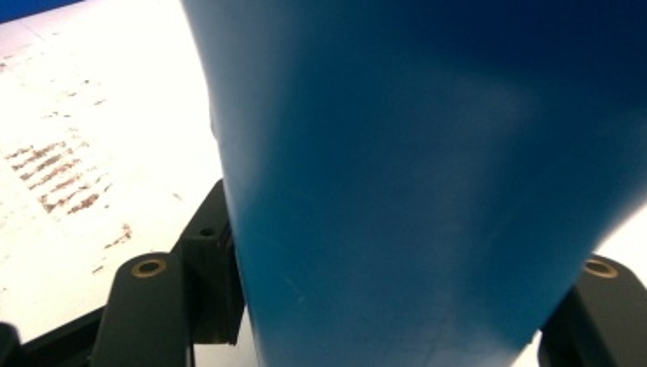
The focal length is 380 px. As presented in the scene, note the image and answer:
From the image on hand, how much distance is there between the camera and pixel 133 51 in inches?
12.11

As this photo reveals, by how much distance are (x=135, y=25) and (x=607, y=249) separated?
39.4cm

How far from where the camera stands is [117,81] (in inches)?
10.85

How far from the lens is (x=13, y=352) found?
0.182ft

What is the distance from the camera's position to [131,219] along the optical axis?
191 millimetres

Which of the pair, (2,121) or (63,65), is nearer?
(2,121)

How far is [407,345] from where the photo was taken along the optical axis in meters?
0.066

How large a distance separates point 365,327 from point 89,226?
176 millimetres

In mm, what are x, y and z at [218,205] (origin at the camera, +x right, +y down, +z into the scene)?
(-25, 5, 91)

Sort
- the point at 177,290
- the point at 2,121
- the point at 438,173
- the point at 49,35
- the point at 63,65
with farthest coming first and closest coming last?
the point at 49,35, the point at 63,65, the point at 2,121, the point at 177,290, the point at 438,173

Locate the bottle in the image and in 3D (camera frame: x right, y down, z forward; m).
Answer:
[431, 159], at (0.012, -0.003, 0.043)

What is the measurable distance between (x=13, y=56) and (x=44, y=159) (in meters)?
0.143

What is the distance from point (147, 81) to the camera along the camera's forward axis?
0.911 feet

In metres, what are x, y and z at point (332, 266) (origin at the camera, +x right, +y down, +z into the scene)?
(0.001, 0.012, 0.056)

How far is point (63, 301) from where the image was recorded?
0.159 m

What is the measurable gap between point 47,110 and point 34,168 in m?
0.058

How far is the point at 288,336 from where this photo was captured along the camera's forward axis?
0.071 metres

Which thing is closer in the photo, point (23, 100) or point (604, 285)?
point (604, 285)
